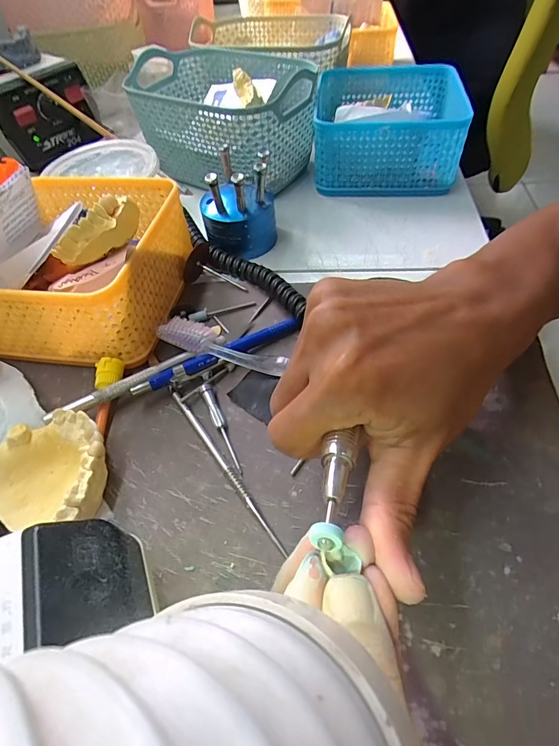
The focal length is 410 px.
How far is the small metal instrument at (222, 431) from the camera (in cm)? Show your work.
Endpoints: (202, 383), (242, 476)
Actual span ~ 5.7 cm
Span in pixels = sqrt((242 - 202)**2 + (476 - 383)**2) = 101 px
Depth = focal length * actual span / span in pixels = 410 * 5.7 / 101 = 23.1 cm
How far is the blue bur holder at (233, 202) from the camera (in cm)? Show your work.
Endpoints: (226, 146), (236, 257)
Actual span ~ 8.9 cm
Span in pixels = sqrt((236 - 226)**2 + (257 - 146)**2) = 111 px
Depth = focal length * actual span / span in pixels = 410 * 8.9 / 111 = 32.9 cm
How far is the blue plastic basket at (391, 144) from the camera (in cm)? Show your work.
Endpoints: (313, 124), (470, 124)
Actual span ~ 15.4 cm
Span in pixels = 470 - 313 = 157 px
Depth = focal length * actual span / span in pixels = 410 * 15.4 / 157 = 40.2 cm
